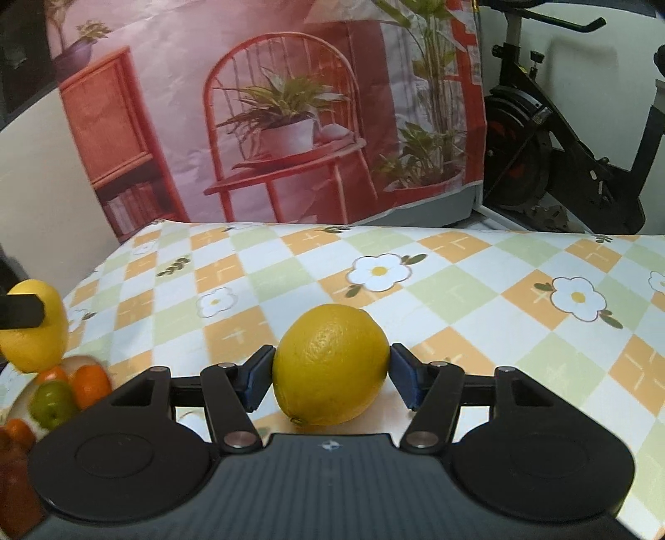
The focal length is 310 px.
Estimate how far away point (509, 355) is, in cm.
17.4
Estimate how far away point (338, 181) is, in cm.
85.8
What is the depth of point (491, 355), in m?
0.178
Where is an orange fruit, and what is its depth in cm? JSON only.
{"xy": [91, 385], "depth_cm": 16.6}
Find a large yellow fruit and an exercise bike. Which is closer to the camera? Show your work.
Large yellow fruit: pixel (331, 359), depth ≈ 11.5 cm
Exercise bike: pixel (525, 167), depth ≈ 94.9 cm
Compare the depths: 11.5 < 94.9
Closer: large yellow fruit
